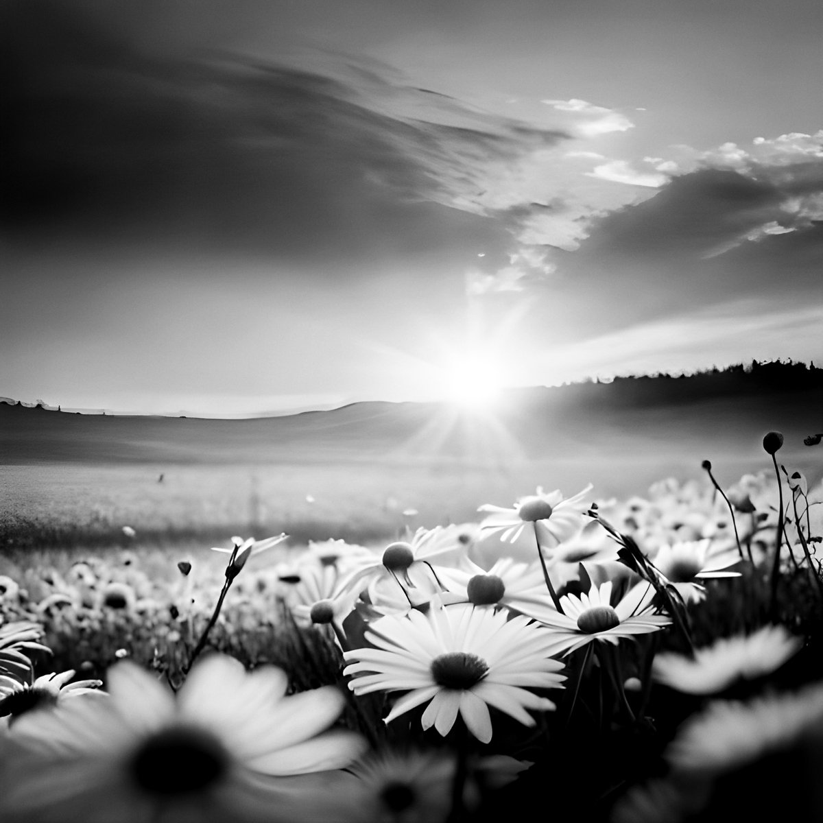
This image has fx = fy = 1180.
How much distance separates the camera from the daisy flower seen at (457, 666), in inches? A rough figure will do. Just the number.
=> 11
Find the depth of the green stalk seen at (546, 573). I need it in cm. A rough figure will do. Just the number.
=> 34
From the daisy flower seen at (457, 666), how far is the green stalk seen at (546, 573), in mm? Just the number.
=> 67
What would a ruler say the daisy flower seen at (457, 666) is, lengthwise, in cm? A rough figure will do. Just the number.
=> 5
